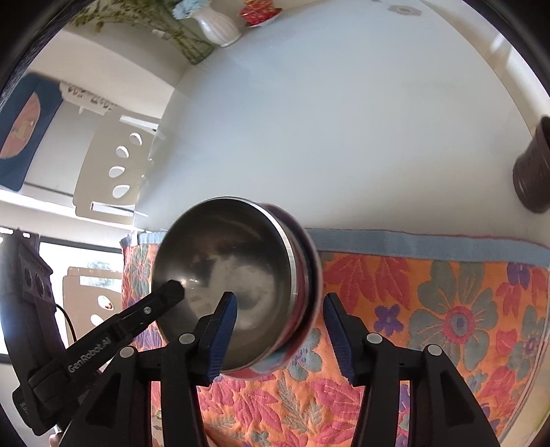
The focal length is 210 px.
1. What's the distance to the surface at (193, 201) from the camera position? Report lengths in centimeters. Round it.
35 cm.
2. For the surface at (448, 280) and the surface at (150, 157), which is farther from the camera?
The surface at (150, 157).
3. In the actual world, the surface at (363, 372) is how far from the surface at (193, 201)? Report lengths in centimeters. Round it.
36 cm.
